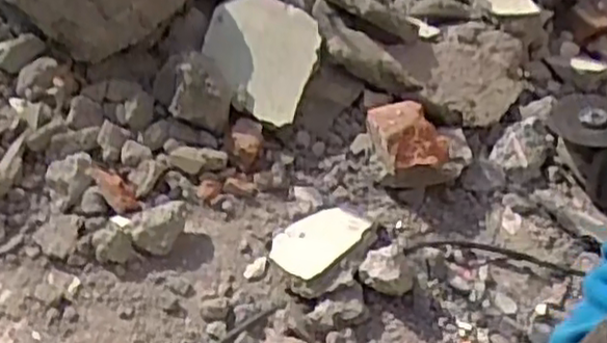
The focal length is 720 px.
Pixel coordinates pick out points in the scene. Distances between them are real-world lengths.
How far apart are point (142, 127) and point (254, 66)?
0.459 ft

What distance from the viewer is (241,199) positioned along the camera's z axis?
0.76 metres

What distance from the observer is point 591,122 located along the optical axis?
0.76 metres

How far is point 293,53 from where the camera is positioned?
2.666ft

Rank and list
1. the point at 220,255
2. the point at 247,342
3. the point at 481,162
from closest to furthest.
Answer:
the point at 247,342, the point at 220,255, the point at 481,162

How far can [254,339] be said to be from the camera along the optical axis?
645 mm

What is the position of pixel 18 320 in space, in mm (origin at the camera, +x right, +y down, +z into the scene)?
(-260, 136, 655)

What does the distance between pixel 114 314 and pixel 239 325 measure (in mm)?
117

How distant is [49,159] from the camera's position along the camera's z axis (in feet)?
2.50

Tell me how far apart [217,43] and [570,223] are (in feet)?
1.43

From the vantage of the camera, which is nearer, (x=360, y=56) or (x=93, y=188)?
(x=93, y=188)

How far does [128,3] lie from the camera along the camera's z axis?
0.82 metres

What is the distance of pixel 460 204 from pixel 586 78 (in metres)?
0.28

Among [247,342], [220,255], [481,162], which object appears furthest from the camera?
[481,162]

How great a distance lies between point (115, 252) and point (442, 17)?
500 mm

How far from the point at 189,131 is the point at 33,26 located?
25.3 cm

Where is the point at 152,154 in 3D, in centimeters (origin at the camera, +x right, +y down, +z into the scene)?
(-16.2, -1.8, 76.9)

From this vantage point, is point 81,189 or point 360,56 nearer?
point 81,189

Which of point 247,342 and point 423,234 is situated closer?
point 247,342

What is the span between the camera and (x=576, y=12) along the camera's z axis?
3.195 ft

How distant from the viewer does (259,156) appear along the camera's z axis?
0.80 meters

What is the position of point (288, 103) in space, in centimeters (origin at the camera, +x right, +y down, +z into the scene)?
(-1.6, -7.4, 78.6)

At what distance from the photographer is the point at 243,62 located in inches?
31.77
